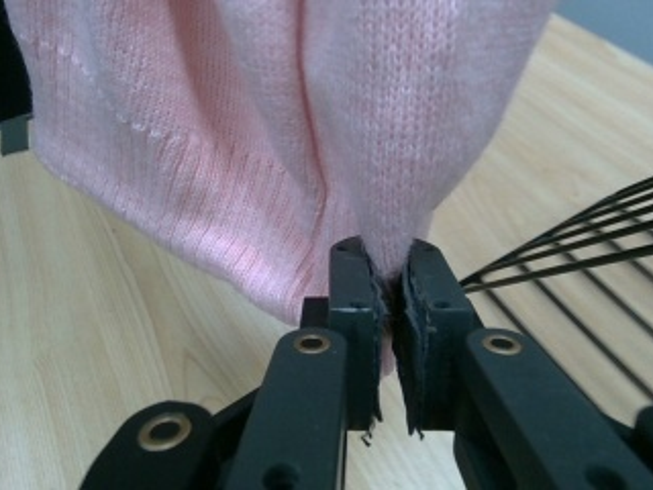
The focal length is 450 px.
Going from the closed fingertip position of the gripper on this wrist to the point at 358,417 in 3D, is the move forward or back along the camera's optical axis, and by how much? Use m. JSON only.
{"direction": "back", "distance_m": 0.033}

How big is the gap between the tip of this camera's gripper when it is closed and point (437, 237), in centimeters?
19.4

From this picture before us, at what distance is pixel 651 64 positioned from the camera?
121.5 centimetres

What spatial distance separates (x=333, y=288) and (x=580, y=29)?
49.4 cm

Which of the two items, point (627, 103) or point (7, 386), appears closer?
point (7, 386)

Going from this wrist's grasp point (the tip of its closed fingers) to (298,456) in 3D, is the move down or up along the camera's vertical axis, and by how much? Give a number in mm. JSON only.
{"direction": "down", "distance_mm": 17}

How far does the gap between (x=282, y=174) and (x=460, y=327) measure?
0.070 meters

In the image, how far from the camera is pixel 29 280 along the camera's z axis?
296 millimetres

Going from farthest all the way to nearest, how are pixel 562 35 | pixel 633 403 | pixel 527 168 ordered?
pixel 562 35 → pixel 527 168 → pixel 633 403

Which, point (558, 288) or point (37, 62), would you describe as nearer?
point (37, 62)

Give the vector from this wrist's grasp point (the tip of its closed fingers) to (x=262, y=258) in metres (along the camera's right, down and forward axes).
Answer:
(-0.035, -0.002, 0.037)

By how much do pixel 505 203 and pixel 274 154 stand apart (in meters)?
0.237

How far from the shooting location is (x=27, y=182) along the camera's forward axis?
35.1 centimetres

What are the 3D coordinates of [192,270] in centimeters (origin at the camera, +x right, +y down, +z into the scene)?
(-8.7, 1.7, 29.3)

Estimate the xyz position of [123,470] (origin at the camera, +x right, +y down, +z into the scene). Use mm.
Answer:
(-23, 26, 51)

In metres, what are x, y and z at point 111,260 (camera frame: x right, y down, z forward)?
(-0.144, 0.010, 0.302)

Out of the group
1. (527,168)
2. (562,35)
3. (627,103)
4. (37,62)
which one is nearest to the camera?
(37,62)

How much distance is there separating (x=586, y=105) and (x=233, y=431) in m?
0.414

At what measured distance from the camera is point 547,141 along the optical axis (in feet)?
1.133

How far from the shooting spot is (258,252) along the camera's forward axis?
0.148 metres

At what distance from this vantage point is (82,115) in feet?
0.413

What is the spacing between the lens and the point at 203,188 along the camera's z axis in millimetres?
138

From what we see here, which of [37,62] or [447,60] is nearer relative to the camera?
[447,60]

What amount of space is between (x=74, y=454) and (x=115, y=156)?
17.7cm

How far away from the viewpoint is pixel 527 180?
322 mm

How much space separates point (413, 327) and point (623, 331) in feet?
0.751

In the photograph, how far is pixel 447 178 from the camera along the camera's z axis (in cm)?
8.9
